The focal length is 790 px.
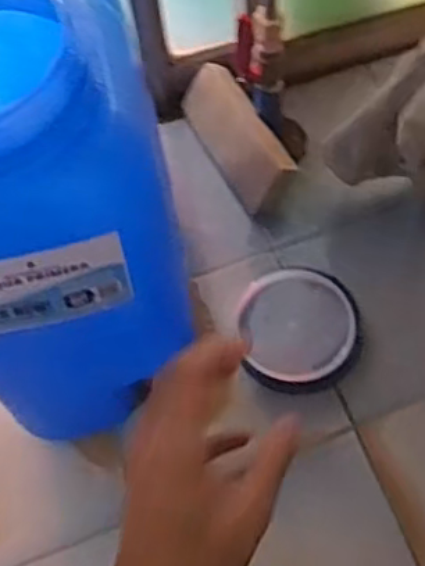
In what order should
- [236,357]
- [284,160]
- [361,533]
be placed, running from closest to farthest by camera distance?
[236,357] → [361,533] → [284,160]

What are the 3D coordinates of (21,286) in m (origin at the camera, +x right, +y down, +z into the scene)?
(-0.108, 0.001, 0.473)

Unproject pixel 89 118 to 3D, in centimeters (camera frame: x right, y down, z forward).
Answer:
(-6.2, -8.4, 40.9)

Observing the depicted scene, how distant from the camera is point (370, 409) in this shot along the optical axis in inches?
28.82

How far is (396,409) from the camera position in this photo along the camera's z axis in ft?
2.38

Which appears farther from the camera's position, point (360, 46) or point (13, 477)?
point (360, 46)

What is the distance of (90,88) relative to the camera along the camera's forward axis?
414 millimetres

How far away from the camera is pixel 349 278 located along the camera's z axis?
2.614 feet

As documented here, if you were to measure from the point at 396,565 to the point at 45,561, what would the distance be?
282 mm

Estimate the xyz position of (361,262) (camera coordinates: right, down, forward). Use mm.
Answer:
(154, -21, 805)

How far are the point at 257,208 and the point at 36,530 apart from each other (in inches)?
14.10

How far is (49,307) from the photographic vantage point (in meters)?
0.50

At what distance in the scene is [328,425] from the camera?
71.7cm

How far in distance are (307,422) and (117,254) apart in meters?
0.32

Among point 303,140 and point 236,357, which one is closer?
point 236,357

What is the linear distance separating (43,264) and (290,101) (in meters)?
0.49

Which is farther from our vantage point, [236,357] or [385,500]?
[385,500]

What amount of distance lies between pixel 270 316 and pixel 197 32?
46.0 centimetres

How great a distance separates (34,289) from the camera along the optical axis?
1.573 ft

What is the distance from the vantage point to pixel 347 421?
717mm

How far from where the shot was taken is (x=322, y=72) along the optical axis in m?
0.86

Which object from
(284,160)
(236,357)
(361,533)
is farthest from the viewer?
(284,160)

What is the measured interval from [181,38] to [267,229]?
33.6 centimetres
